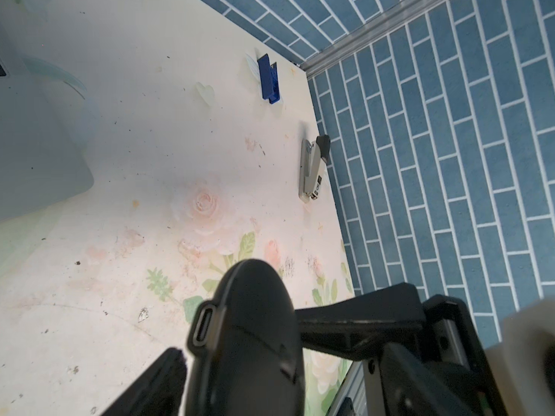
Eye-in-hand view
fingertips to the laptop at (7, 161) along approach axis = 12.2cm.
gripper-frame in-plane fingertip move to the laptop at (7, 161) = 20.8cm left; 3.1cm up.
